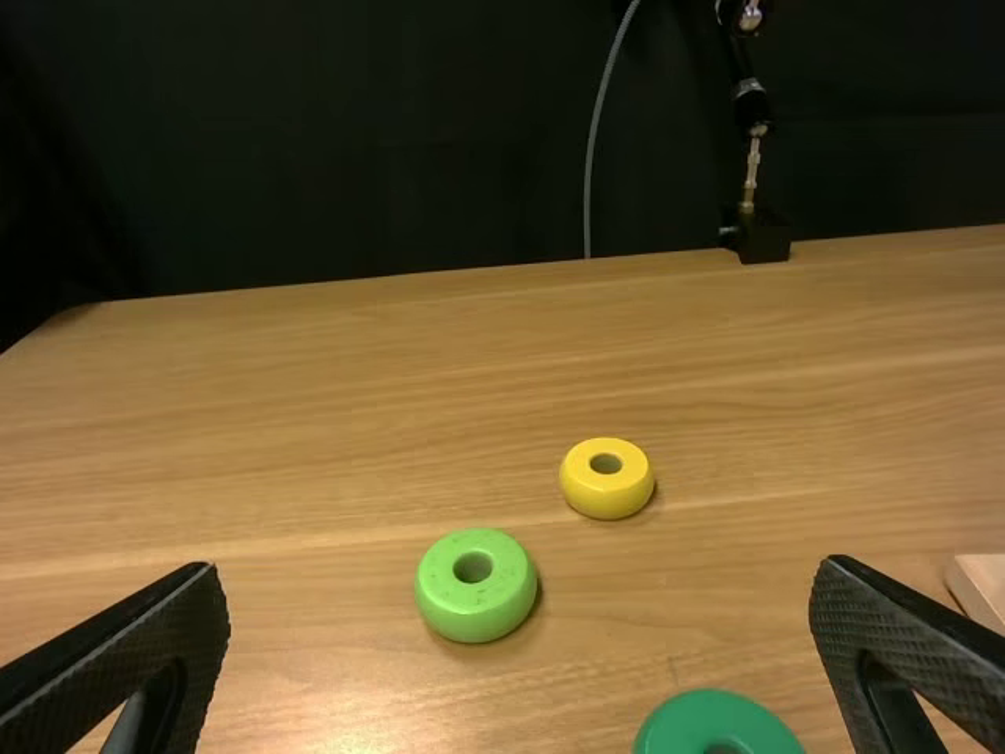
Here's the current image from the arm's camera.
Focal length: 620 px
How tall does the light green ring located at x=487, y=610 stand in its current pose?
0.8 inches
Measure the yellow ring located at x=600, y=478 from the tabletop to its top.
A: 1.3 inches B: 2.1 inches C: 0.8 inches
C
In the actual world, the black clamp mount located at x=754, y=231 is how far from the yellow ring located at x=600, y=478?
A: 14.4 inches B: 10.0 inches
A
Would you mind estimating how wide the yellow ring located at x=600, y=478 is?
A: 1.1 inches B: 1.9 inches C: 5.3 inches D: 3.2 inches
B
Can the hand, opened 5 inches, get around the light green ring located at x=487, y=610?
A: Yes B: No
A
